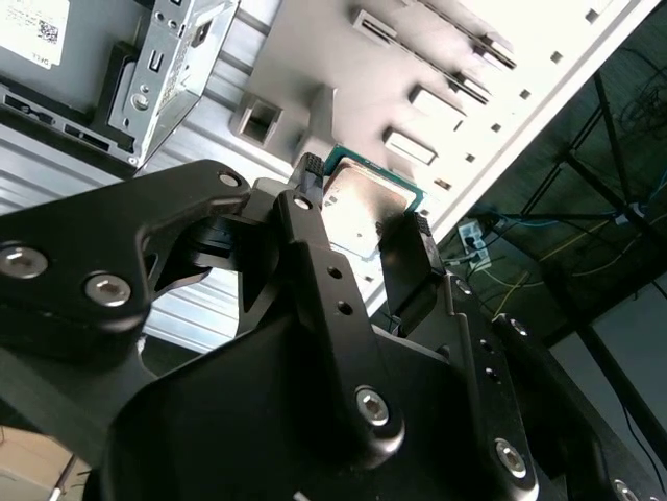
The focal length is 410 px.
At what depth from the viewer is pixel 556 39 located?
37.7cm

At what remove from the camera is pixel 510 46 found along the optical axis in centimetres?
36.4

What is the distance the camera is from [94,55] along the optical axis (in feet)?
0.772

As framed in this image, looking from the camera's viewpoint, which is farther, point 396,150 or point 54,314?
point 396,150

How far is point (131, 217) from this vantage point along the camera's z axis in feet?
0.263

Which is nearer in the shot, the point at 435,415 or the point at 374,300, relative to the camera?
the point at 435,415

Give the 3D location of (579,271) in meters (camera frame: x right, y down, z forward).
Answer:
(0.975, 0.092, 1.610)

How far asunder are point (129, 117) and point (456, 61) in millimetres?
289

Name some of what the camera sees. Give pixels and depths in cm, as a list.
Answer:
- chip [360, 205]: 14.8 cm

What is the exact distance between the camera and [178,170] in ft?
0.329

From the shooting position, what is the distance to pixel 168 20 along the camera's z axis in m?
0.212

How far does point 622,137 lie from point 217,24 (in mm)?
1401

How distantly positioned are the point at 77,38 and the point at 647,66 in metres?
1.470

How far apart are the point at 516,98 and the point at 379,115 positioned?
138 millimetres

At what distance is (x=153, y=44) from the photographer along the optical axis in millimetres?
219

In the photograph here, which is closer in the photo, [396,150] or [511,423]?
[511,423]

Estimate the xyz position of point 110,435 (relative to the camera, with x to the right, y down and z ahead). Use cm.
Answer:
(-3.0, 2.5, 5.5)

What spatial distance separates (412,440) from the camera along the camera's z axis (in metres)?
0.072
